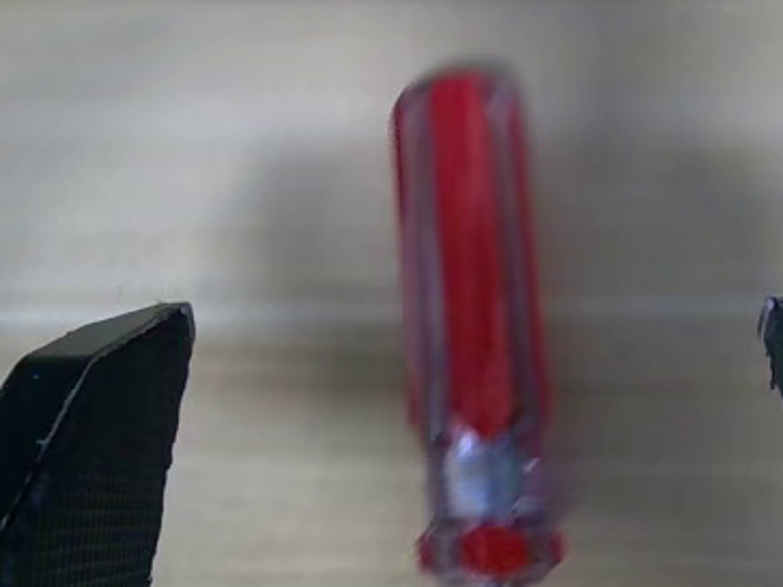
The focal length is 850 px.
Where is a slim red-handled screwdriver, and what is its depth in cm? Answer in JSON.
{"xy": [476, 364], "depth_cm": 13.5}
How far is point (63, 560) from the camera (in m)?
0.067
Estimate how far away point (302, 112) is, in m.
0.161
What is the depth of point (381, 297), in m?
0.149
